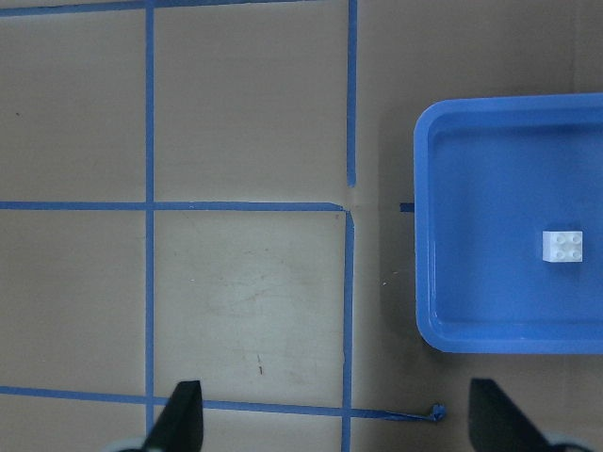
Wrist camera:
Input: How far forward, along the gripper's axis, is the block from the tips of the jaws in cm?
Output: 29.9 cm
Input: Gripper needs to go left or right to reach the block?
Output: right
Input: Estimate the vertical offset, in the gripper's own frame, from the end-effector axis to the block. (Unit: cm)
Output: up by 0.6 cm
